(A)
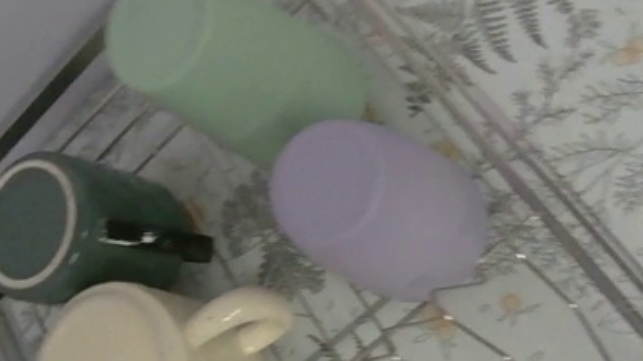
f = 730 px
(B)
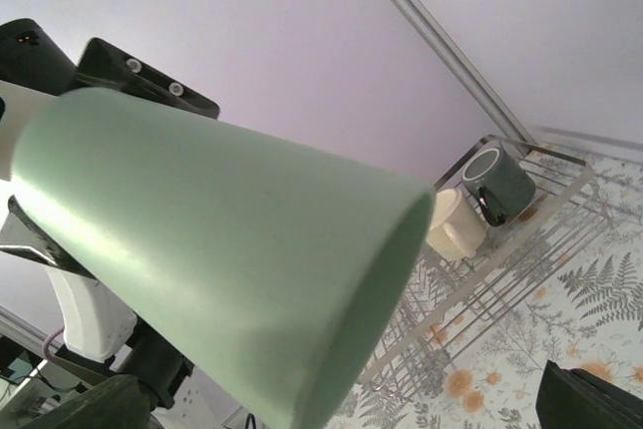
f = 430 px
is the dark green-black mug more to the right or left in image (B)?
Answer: right
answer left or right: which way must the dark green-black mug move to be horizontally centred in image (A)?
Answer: right
